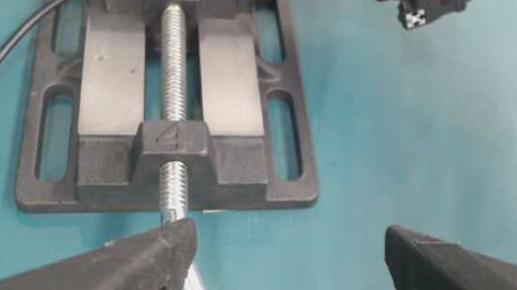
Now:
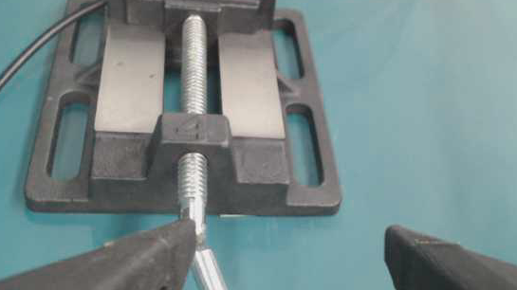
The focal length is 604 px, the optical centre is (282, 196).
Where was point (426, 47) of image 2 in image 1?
hidden
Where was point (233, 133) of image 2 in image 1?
[213, 133]
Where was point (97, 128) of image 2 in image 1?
[81, 132]
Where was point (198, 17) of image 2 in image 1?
[177, 7]
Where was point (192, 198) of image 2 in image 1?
[173, 210]
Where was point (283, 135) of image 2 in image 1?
[262, 132]
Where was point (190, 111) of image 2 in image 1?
[170, 116]
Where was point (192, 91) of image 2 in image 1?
[171, 93]
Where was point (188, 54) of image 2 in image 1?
[167, 50]
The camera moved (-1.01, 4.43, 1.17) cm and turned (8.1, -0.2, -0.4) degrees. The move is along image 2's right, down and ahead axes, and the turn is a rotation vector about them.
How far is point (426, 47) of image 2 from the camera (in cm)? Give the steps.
Same point in image 1: hidden, so can't triangulate
Depth ≈ 44.5 cm
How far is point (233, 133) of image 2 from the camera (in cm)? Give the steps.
Same point in image 1: (213, 133)
Lens distortion: small
Without the rotation = (213, 133) rotated by (-8.1, 0.2, 0.4) degrees = (216, 218)
Disparity in y = 218 − 133 = 85 px
Pixels from centre = 218 − 196 = 22 px
Depth = (focal length × move down − pixels from centre × move ahead) ÷ disparity = (604 × 4.43 − 22 × 1.17) ÷ 85 = (2675.72 − 25.74) ÷ 85 = 2649.98 ÷ 85 = 31.2 cm
